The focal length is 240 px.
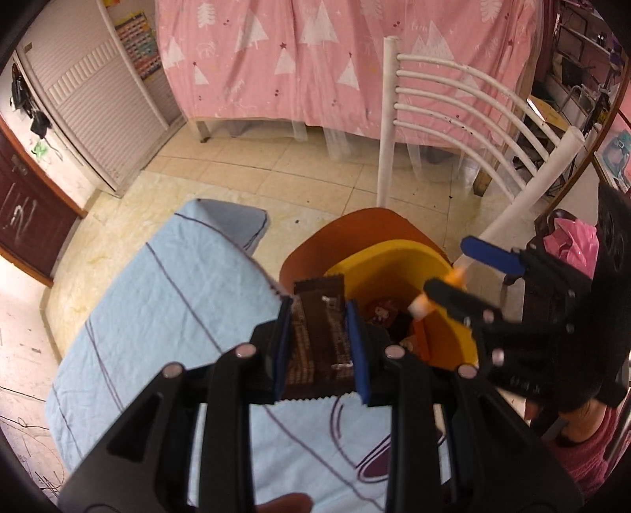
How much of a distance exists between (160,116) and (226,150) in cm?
91.3

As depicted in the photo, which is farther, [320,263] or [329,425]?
[320,263]

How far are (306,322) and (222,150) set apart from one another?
67.75 inches

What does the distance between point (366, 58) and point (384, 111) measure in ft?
2.14

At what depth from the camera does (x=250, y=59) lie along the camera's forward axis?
0.94 meters

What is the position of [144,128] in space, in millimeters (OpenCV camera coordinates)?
(-1498, -1032, 1483)

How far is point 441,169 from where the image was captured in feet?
3.74

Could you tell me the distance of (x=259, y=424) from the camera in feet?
0.50

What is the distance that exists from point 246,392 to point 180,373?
0.075 ft

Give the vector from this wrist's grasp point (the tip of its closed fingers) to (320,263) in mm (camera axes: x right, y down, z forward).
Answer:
(4, 0, 456)

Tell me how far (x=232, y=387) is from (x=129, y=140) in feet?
7.38

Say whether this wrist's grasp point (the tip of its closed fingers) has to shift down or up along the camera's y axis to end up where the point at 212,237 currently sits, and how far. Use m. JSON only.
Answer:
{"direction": "up", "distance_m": 0.047}

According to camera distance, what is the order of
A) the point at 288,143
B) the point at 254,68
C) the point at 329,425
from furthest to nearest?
the point at 288,143, the point at 254,68, the point at 329,425

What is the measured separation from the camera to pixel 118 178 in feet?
4.71

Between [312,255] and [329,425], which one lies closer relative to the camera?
[329,425]

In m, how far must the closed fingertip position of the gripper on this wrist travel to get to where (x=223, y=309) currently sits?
0.12

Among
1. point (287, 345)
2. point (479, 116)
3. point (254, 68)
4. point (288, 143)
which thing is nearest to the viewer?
point (287, 345)

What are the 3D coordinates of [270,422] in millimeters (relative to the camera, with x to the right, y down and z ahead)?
(-39, 135, 153)

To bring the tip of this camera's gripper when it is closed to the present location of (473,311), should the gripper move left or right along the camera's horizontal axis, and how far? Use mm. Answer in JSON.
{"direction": "right", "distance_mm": 85}

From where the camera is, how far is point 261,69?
973mm

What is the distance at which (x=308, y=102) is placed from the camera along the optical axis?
1041mm

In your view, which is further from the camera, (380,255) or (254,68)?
(254,68)

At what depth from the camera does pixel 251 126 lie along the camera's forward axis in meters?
1.55

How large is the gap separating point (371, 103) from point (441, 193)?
1.900 feet

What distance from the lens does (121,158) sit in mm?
1391

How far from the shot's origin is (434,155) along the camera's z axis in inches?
42.50

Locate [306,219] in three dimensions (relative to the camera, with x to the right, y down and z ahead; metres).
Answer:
(-0.061, -0.140, 1.157)
